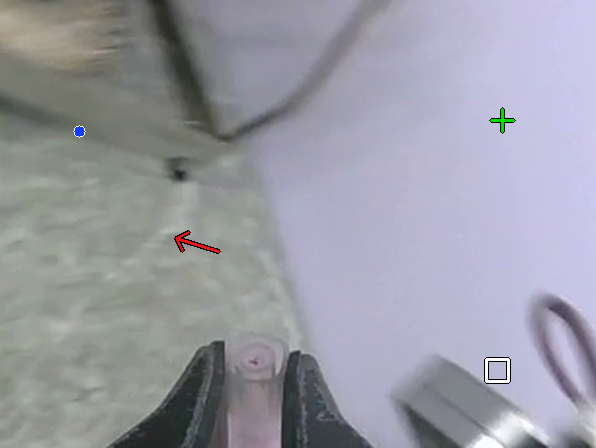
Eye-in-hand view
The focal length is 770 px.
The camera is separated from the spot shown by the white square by 79 centimetres.
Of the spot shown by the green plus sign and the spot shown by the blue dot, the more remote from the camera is the spot shown by the green plus sign.
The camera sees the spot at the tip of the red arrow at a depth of 66 centimetres.
